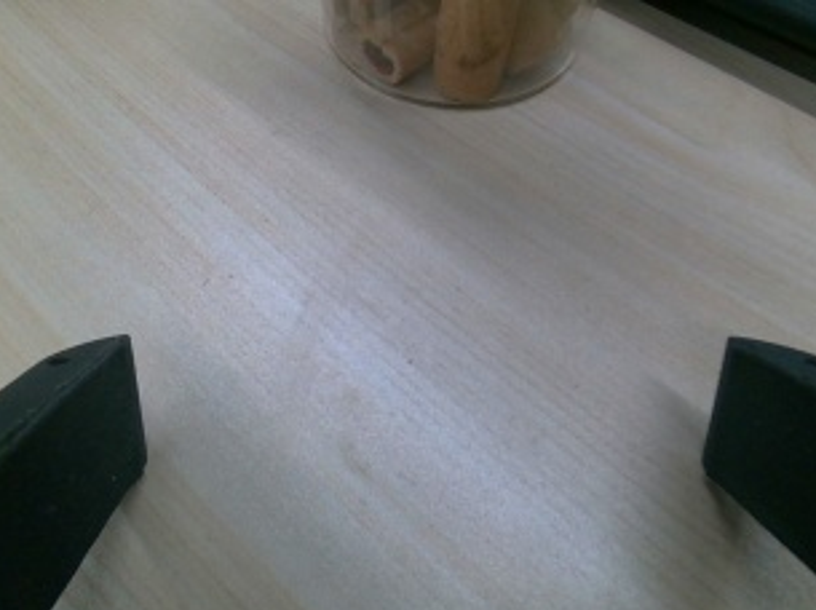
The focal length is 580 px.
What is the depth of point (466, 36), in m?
0.117
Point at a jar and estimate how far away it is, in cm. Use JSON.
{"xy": [448, 52], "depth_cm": 12.1}
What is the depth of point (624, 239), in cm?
11.7
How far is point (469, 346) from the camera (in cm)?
10.6
